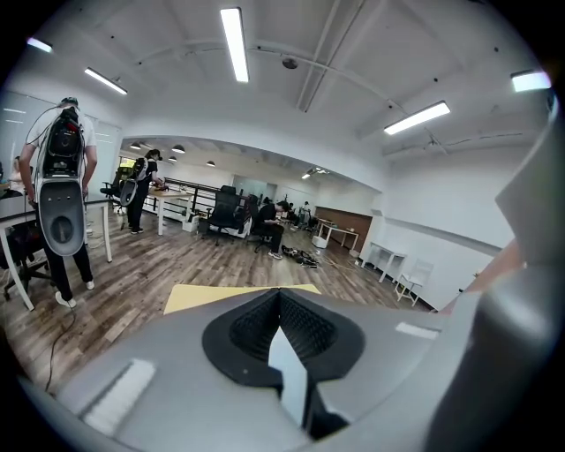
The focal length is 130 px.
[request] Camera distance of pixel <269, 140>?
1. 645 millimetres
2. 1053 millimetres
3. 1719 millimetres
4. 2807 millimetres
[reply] 4. 2807 millimetres
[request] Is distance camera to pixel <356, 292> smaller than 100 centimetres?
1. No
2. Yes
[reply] 1. No
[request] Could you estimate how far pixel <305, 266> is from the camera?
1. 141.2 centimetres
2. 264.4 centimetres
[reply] 2. 264.4 centimetres
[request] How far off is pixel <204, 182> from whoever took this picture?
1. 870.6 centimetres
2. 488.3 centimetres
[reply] 2. 488.3 centimetres
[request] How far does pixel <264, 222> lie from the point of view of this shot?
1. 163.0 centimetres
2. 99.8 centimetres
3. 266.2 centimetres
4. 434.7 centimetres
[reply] 3. 266.2 centimetres
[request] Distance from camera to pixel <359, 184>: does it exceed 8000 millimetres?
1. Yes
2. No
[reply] 2. No
